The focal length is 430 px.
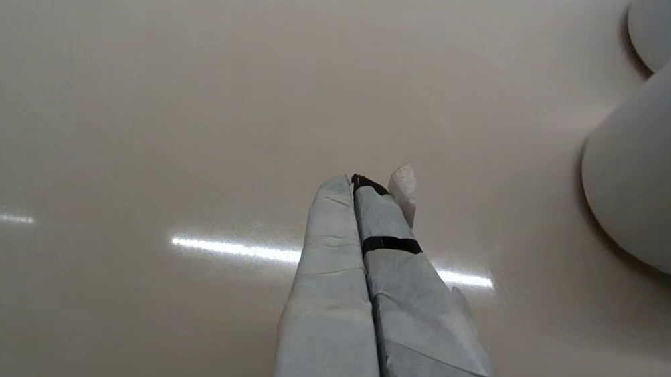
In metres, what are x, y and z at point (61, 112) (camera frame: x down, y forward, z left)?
(-0.045, 0.252, 0.164)

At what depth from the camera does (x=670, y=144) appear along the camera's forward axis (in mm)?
179

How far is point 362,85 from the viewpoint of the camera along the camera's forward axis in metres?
0.26

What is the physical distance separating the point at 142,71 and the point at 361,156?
0.15 meters

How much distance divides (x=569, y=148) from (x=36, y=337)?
0.975 ft

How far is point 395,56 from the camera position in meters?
0.27

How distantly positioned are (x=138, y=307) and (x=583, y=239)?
23.0cm

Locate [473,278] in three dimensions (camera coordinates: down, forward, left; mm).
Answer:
(46, 218, -69)

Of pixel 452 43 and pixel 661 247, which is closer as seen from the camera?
pixel 661 247

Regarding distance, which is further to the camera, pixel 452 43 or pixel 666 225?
pixel 452 43

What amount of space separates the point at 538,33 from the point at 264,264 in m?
0.23

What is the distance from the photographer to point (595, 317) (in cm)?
21.2

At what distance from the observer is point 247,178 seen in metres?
0.24

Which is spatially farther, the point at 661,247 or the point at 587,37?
the point at 587,37

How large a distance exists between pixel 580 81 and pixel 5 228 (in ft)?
1.12

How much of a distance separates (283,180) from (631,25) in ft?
0.79

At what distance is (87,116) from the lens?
0.25 metres

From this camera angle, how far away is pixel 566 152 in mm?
249

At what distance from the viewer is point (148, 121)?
9.86 inches

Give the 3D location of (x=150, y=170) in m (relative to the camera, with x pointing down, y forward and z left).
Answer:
(-0.010, 0.238, 0.103)

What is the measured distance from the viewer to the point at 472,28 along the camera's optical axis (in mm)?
284
